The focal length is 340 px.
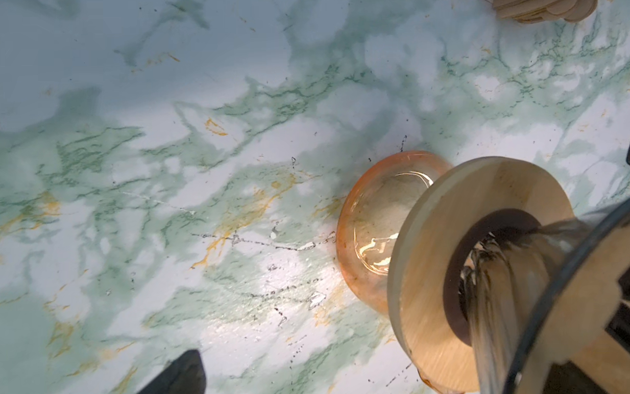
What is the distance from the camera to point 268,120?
8.08 inches

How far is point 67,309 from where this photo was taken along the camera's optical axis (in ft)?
0.674

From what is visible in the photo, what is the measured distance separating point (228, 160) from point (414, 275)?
124 millimetres

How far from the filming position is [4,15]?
172mm

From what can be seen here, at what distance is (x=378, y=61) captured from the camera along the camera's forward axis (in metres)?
0.211

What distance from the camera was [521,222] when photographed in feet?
0.456

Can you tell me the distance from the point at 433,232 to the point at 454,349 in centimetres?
5.2

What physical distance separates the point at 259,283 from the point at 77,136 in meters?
0.120

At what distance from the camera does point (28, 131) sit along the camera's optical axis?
184mm

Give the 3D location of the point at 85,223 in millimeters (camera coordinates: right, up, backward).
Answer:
(-114, -11, -198)

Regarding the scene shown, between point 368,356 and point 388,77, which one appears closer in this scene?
point 388,77

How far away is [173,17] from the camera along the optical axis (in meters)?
0.185

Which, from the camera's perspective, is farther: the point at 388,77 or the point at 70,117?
the point at 388,77

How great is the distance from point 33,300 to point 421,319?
193mm

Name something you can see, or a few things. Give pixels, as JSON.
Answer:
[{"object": "round wooden ring", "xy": [425, 289]}, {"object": "dripper", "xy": [510, 311]}]

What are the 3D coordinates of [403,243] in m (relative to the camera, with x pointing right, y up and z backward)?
(0.035, -0.017, -0.131)

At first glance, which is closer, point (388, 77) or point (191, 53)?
point (191, 53)

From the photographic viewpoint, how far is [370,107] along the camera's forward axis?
217mm
